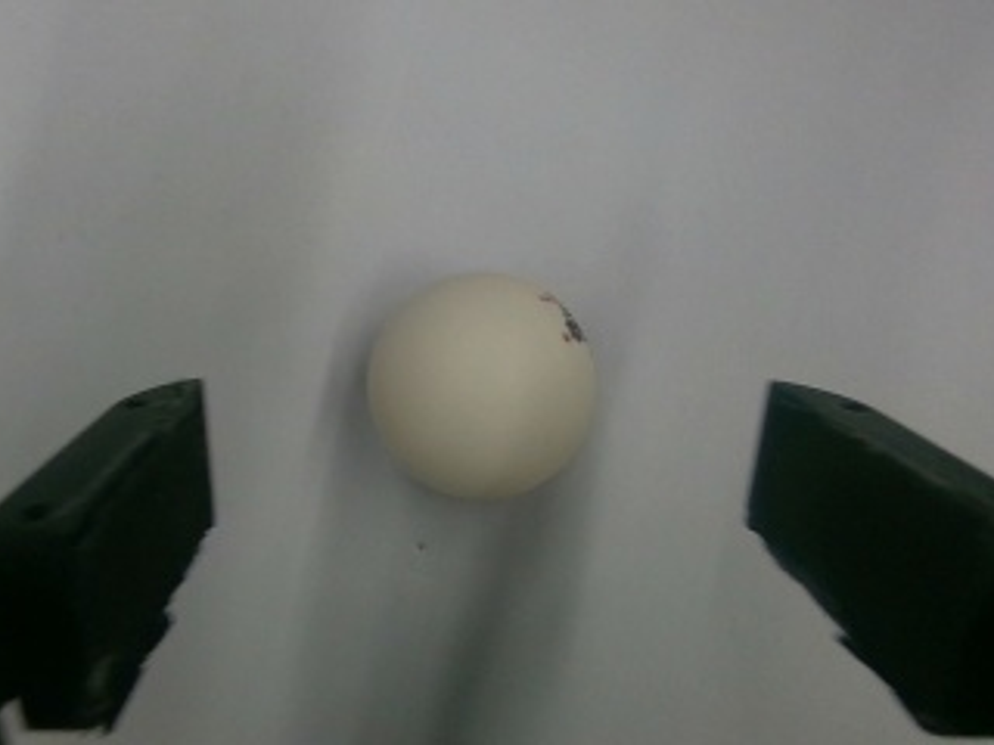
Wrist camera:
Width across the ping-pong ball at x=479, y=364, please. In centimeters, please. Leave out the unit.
4.1
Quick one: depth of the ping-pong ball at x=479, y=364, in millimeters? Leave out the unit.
111
